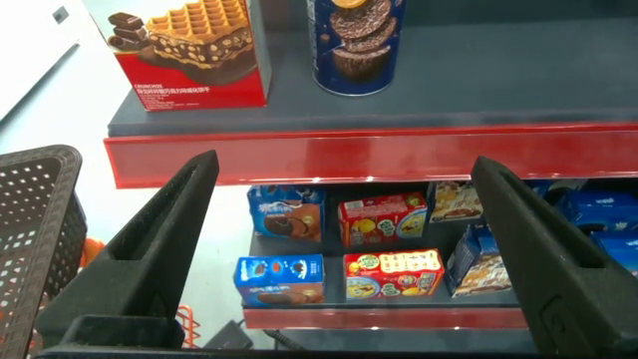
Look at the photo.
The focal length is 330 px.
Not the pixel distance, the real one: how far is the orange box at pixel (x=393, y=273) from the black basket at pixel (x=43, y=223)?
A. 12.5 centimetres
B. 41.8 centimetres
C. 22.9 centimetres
B
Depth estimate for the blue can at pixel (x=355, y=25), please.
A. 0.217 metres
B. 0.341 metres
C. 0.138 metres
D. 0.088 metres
A
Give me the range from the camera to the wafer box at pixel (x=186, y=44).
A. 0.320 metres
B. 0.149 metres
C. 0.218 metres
C
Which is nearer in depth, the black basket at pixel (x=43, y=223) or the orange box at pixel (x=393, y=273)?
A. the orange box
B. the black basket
B
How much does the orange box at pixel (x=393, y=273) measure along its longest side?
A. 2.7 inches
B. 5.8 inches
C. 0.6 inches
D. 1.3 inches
B
